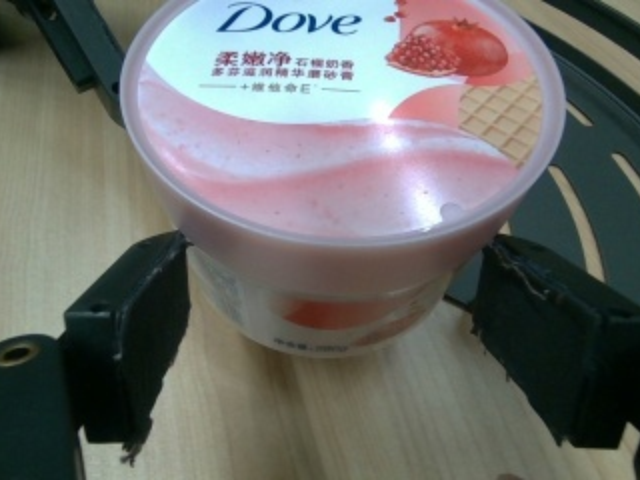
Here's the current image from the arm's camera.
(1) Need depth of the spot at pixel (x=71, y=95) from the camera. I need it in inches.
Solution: 9.3 inches
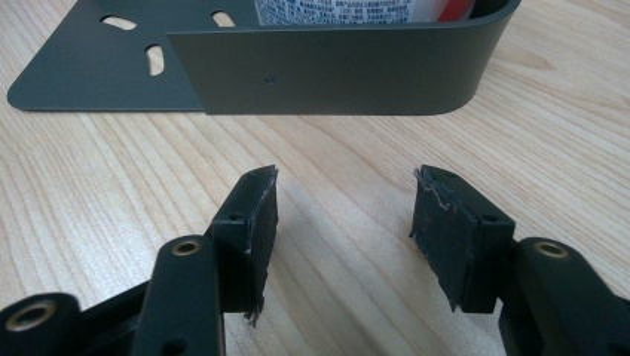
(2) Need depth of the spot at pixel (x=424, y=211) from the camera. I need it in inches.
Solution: 3.3 inches
